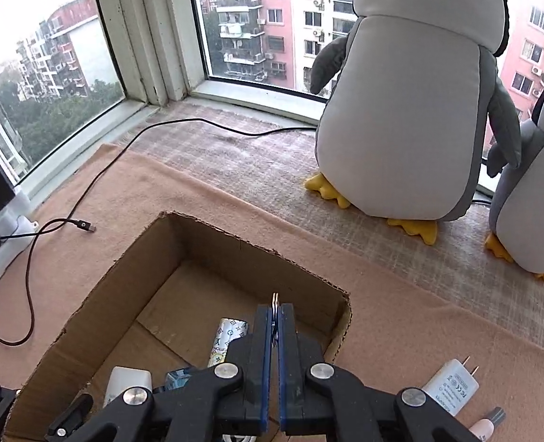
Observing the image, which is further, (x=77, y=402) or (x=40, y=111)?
(x=40, y=111)

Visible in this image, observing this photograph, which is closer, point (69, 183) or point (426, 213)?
point (426, 213)

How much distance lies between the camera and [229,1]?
361mm

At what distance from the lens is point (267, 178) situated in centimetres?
34.5

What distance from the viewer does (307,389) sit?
0.237 ft

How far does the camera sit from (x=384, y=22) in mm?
177

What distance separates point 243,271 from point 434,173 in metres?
0.18

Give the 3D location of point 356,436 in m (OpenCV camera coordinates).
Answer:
(0.019, 0.047, 0.050)

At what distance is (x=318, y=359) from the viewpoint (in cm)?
8.4

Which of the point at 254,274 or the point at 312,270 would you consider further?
the point at 312,270

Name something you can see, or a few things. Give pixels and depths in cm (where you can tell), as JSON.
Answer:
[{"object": "white charger plug", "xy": [453, 387], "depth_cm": 16.0}, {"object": "key ring", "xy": [275, 298]}, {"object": "power strip", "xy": [6, 256]}, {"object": "small pink bottle", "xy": [485, 421], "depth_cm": 14.1}]

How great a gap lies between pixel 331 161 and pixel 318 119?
13.8cm

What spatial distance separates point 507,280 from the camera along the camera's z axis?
0.23 meters

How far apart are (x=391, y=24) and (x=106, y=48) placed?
46.7 centimetres

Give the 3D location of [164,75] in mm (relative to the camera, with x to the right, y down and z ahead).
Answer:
(-193, -266, 458)

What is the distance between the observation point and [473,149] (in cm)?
20.7

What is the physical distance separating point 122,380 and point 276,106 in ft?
1.31

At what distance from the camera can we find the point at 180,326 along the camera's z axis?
225mm
